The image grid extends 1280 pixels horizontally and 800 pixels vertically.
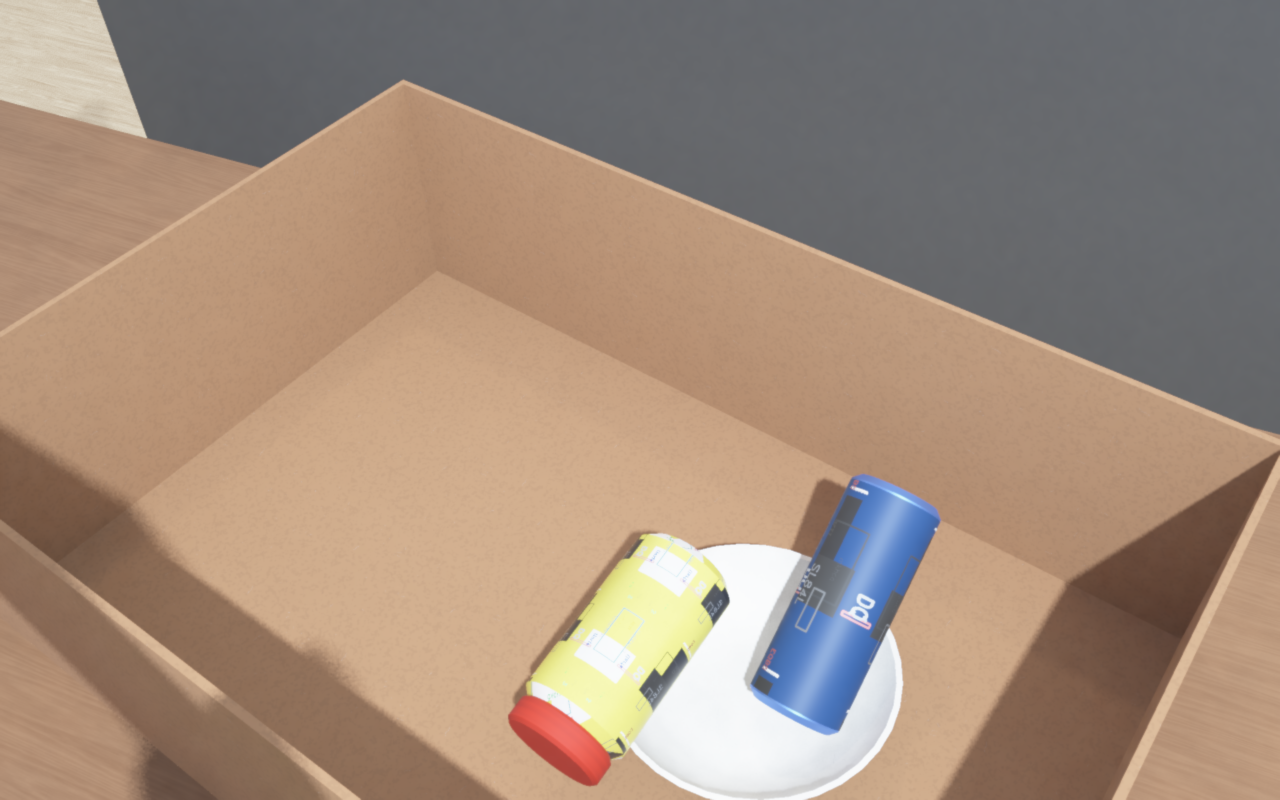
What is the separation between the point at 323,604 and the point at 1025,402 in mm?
430

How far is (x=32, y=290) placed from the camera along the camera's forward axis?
95.8 centimetres

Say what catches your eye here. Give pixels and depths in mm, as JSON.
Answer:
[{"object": "jar", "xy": [620, 657], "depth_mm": 594}]

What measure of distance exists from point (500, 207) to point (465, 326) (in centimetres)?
10.3

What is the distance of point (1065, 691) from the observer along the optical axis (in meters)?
0.69

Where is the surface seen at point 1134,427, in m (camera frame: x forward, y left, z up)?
(0.636, -0.260, -0.014)

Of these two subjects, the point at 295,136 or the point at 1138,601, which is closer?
the point at 1138,601

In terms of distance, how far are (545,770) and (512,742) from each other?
0.084ft

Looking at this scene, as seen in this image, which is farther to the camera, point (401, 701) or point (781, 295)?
point (781, 295)

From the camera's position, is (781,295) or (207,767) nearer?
(207,767)

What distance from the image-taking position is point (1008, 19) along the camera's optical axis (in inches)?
38.35

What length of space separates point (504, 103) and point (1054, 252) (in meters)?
0.56

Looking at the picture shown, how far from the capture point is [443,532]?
775 mm

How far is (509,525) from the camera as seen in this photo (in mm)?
778

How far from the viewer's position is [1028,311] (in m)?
1.16

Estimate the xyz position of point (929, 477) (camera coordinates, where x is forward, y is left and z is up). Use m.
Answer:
(0.755, -0.181, -0.048)

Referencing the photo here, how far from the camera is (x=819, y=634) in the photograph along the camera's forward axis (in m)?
0.63

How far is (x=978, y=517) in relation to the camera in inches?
29.54
